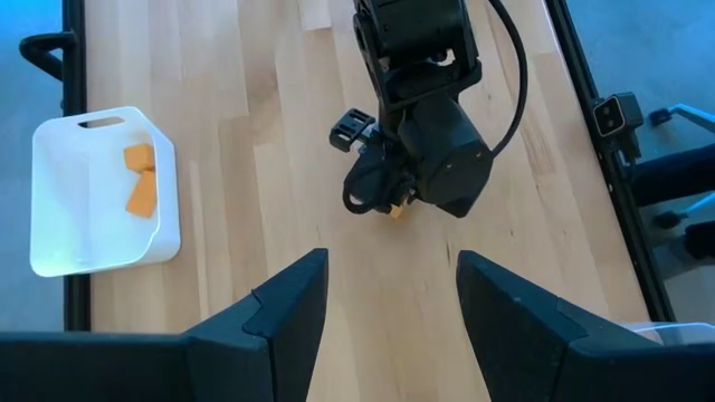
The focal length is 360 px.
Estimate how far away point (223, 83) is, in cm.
54.8
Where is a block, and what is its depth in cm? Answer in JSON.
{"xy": [142, 200], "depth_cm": 50.2}
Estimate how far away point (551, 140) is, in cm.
51.0
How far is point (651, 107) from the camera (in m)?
1.283
